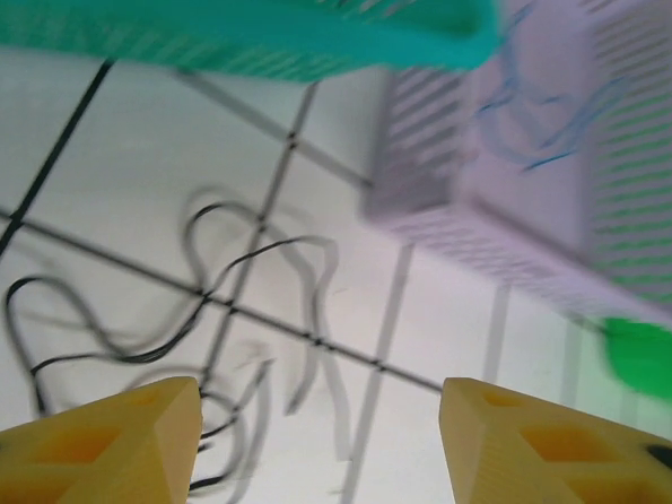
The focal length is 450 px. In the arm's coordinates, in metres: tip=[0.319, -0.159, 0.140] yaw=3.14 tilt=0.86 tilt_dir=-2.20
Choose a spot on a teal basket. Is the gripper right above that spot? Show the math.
Teal basket: at (291, 20)
Spot straight below the gripper: (155, 359)
Error right in the picture ~ 0.006 m
Error up in the picture ~ 0.108 m
Picture right, in the arm's axes = (cos(yaw), sin(yaw)) = (cos(3.14), sin(3.14)) = (-1.000, 0.002)
Picture up, in the arm's axes = (-sin(yaw), cos(yaw)) = (-0.002, -1.000)
Move = error right * picture right + error up * picture up = 0.006 * (-1.000, 0.002) + 0.108 * (-0.002, -1.000) = (-0.006, -0.108) m
New position = tip + move = (0.319, -0.159) + (-0.006, -0.108) = (0.313, -0.267) m
Distance to move = sqrt((-0.006)**2 + (-0.108)**2) = 0.108 m
Lined up (within 0.02 m)? 0.108 >= 0.02, so no
